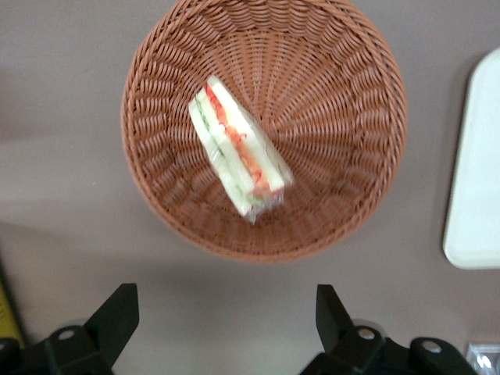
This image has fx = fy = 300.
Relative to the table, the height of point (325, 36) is 0.029 meters.
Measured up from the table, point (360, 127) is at 0.017 meters.
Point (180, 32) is 0.046 meters above the table.
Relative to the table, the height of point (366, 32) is 0.057 meters.
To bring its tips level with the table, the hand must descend 0.230 meters.
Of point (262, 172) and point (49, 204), point (49, 204) is lower.
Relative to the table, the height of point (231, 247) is 0.048 meters.
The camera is 0.366 meters above the table.
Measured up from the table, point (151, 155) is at 0.036 meters.
